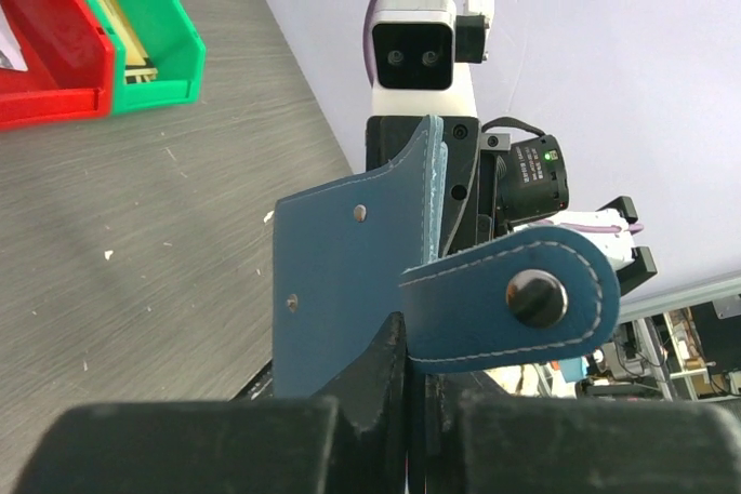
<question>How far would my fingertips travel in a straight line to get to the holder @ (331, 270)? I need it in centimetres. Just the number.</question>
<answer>4.3</answer>
